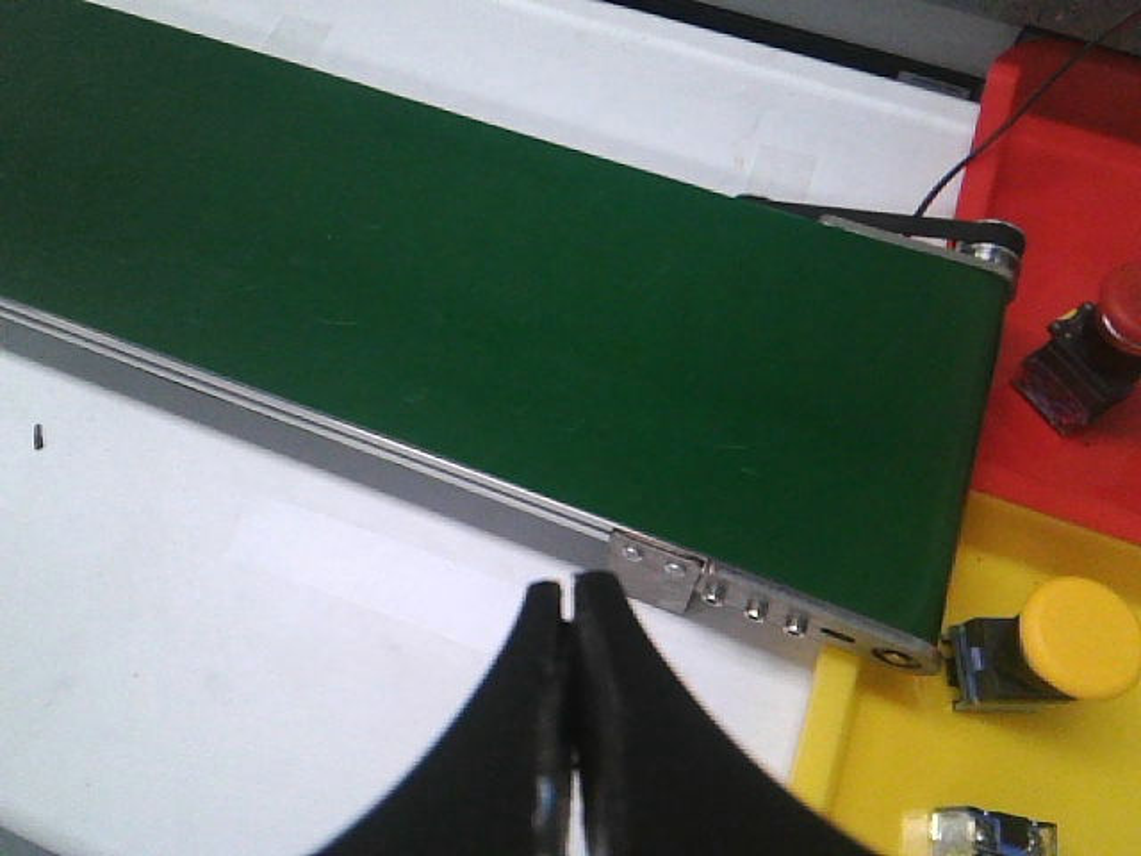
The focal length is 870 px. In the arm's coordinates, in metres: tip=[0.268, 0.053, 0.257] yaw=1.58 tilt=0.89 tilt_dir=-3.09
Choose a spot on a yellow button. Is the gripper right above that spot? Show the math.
Yellow button: pixel (1079, 633)
Where the gripper would land: (611, 802)
Error right in the picture ≈ 0.146 m
Error up in the picture ≈ 0.043 m
Picture right, in the arm's axes = (cos(yaw), sin(yaw)) = (cos(1.58), sin(1.58)) = (-0.009, 1.000)
Picture up, in the arm's axes = (-sin(yaw), cos(yaw)) = (-1.000, -0.009)
Move = error right × picture right + error up × picture up = 0.146 × (-0.009, 1.000) + 0.043 × (-1.000, -0.009) = (-0.044, 0.146) m
New position = tip + move = (0.268, 0.053) + (-0.044, 0.146) = (0.224, 0.199) m
Distance to move = √((-0.044)² + 0.146²) = 0.152 m
Lined up (within 0.02 m)? 0.152 ≥ 0.02, so no
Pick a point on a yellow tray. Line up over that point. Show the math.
Yellow tray: pixel (888, 753)
Where the gripper would land: (611, 802)
Error right in the picture ≈ 0.103 m
Error up in the picture ≈ 0.021 m
Picture right, in the arm's axes = (cos(yaw), sin(yaw)) = (cos(1.58), sin(1.58)) = (-0.009, 1.000)
Picture up, in the arm's axes = (-sin(yaw), cos(yaw)) = (-1.000, -0.009)
Move = error right × picture right + error up × picture up = 0.103 × (-0.009, 1.000) + 0.021 × (-1.000, -0.009) = (-0.022, 0.103) m
New position = tip + move = (0.268, 0.053) + (-0.022, 0.103) = (0.246, 0.156) m
Distance to move = √((-0.022)² + 0.103²) = 0.105 m
Already lined up (within 0.02 m)? 0.105 ≥ 0.02, so no
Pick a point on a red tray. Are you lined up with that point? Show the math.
Red tray: pixel (1059, 177)
Where the gripper would land: (611, 802)
Error right in the picture ≈ 0.238 m
Error up in the picture ≈ 0.288 m
Picture right, in the arm's axes = (cos(yaw), sin(yaw)) = (cos(1.58), sin(1.58)) = (-0.009, 1.000)
Picture up, in the arm's axes = (-sin(yaw), cos(yaw)) = (-1.000, -0.009)
Move = error right × picture right + error up × picture up = 0.238 × (-0.009, 1.000) + 0.288 × (-1.000, -0.009) = (-0.290, 0.235) m
New position = tip + move = (0.268, 0.053) + (-0.290, 0.235) = (-0.022, 0.288) m
Distance to move = √((-0.290)² + 0.235²) = 0.373 m
Lined up (within 0.02 m)? 0.373 ≥ 0.02, so no
